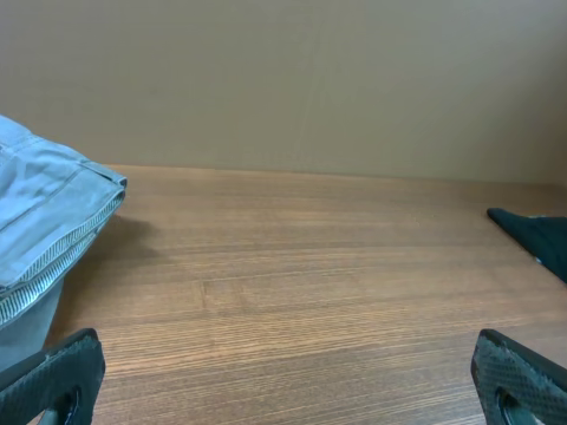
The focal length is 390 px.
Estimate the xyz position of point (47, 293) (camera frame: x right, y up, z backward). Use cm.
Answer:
(-17.6, -6.1, -28.8)

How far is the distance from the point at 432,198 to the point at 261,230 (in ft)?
1.179

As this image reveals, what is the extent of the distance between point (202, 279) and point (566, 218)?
2.136 feet

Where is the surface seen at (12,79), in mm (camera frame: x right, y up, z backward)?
(-344, 169, -487)

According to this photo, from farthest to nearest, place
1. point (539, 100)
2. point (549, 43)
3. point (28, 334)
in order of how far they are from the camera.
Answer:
1. point (539, 100)
2. point (549, 43)
3. point (28, 334)

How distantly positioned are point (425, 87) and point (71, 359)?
2.261 ft

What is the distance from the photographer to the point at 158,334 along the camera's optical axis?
0.316 m

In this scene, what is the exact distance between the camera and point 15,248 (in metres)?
0.280

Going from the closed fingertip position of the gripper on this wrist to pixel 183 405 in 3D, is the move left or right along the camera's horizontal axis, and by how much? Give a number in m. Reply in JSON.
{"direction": "left", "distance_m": 0.070}

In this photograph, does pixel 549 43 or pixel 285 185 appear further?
pixel 549 43

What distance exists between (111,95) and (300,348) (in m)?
0.424

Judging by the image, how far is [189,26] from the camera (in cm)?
50.8

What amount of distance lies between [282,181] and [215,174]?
0.359ft

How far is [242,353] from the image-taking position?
315 millimetres

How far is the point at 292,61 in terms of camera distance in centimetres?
57.1

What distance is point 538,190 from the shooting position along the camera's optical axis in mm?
838

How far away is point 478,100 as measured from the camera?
701 mm

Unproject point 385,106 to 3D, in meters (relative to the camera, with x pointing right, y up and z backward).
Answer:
(0.176, 0.182, -0.654)

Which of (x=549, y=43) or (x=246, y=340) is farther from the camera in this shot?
(x=549, y=43)

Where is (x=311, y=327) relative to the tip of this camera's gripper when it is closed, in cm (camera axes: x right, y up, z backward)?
(2.5, -7.3, -25.8)

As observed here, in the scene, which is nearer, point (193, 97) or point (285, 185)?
point (193, 97)

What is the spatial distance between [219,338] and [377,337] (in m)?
0.147

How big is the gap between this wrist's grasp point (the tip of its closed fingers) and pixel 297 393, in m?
0.221

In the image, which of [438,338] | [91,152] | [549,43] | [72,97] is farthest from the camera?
[549,43]

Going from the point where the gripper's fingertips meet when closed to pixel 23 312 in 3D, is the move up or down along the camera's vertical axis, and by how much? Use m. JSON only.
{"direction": "down", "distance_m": 0.033}

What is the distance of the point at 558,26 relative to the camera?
659 millimetres

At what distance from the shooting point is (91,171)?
347 millimetres
